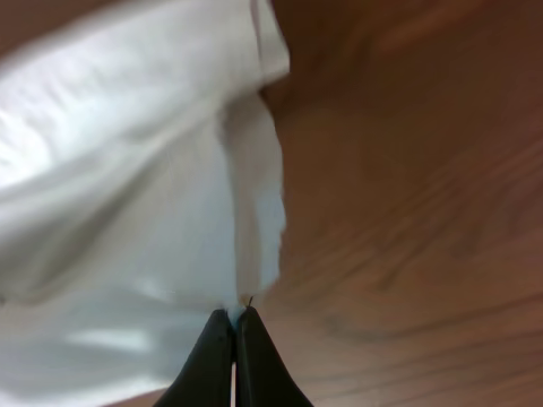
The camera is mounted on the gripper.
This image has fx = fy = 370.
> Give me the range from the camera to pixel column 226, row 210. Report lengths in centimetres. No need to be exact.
31 cm
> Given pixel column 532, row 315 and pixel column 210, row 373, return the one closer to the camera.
pixel column 210, row 373
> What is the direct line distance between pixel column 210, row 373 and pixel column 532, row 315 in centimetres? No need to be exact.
33 cm
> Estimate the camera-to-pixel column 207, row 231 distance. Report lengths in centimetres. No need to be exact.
32 cm
